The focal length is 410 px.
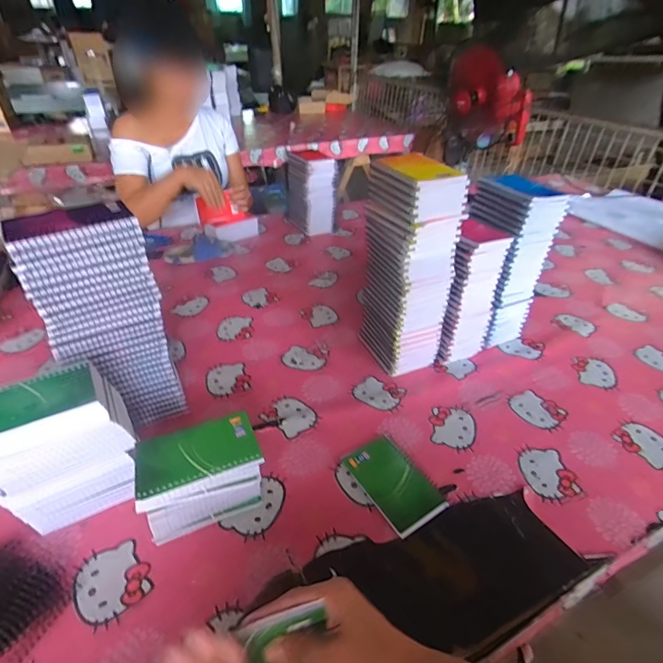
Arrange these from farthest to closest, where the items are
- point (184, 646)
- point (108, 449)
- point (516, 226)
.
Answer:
point (516, 226) → point (108, 449) → point (184, 646)

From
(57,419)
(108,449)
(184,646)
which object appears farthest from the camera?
(108,449)

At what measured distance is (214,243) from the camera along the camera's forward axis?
1.101 m

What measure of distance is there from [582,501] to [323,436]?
37.0 centimetres

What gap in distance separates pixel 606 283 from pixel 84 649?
1.293 meters

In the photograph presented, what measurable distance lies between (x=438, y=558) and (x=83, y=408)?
44.3cm

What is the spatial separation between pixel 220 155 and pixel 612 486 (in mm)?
1357

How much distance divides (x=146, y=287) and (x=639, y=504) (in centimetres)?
72.6

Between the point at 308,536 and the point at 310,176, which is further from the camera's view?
the point at 310,176

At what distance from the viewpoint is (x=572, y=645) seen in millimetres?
1219

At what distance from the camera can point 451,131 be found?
94.69 inches

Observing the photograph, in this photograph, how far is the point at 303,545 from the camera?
50.2 centimetres

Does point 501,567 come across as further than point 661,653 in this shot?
No

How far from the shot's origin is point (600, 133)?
1.780 m

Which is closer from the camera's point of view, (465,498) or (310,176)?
(465,498)

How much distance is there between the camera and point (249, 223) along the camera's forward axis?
4.085ft

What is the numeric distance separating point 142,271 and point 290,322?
0.397 meters

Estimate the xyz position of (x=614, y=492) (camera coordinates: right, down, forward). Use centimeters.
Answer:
(39.5, 22.5, 57.7)

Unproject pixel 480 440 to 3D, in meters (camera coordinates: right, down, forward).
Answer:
(0.231, 0.168, 0.639)

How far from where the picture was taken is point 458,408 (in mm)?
694

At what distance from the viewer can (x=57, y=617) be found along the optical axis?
0.434m

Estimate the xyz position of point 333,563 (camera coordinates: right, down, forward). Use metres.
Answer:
(0.002, 0.273, 0.487)

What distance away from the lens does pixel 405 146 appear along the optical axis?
8.767 feet
